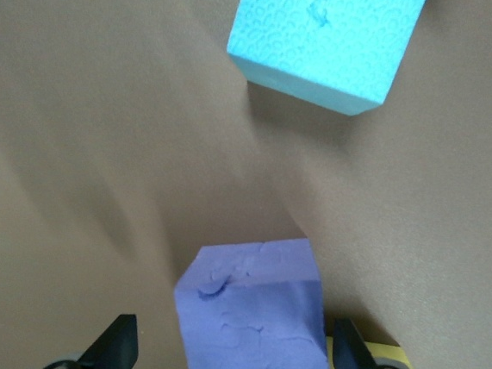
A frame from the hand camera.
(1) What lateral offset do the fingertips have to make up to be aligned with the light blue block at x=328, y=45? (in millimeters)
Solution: right by 35
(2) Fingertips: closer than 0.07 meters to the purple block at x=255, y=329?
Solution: yes
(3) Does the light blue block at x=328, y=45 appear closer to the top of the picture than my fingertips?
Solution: yes
